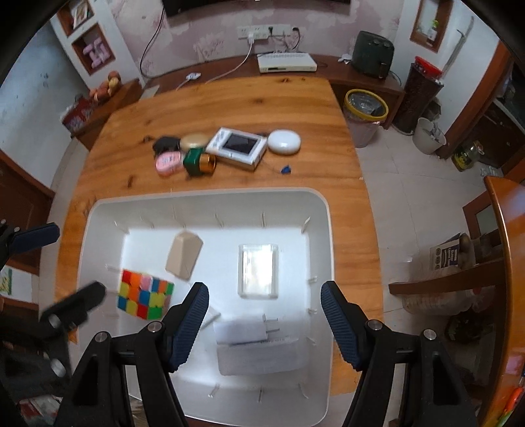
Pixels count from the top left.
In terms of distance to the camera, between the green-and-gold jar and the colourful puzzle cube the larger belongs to the green-and-gold jar.
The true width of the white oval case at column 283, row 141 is 54 mm.
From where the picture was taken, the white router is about 809 mm away.
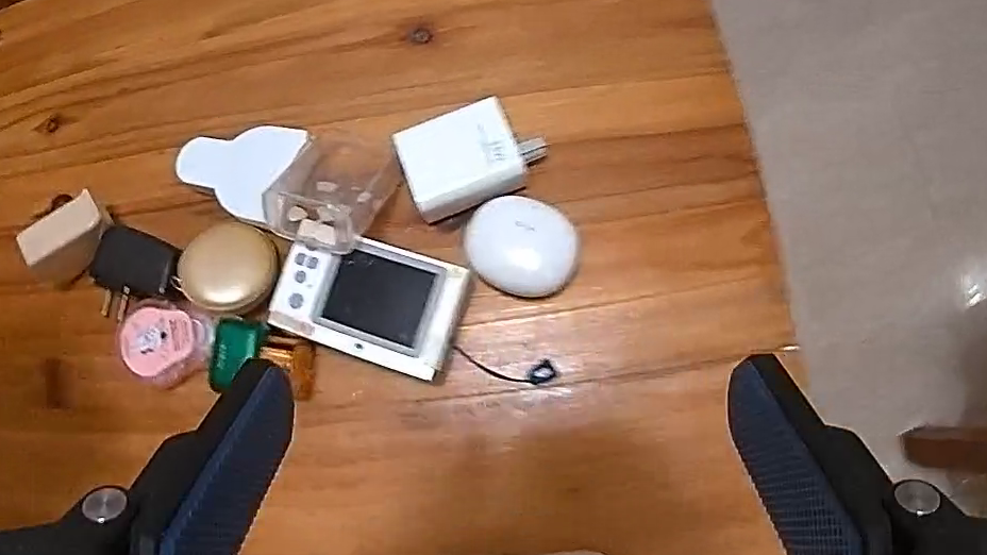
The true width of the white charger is 57 mm.
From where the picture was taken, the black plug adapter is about 306 mm away.
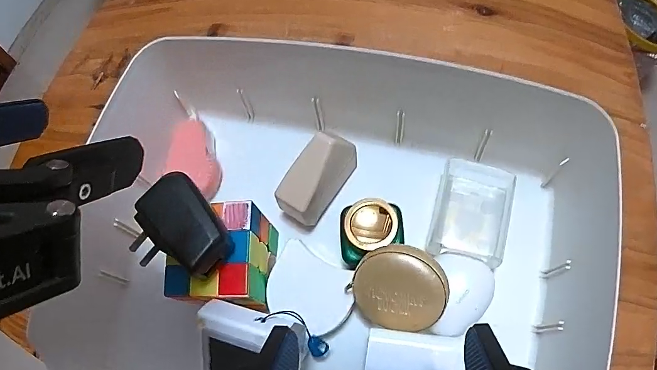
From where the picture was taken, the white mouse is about 225 mm away.
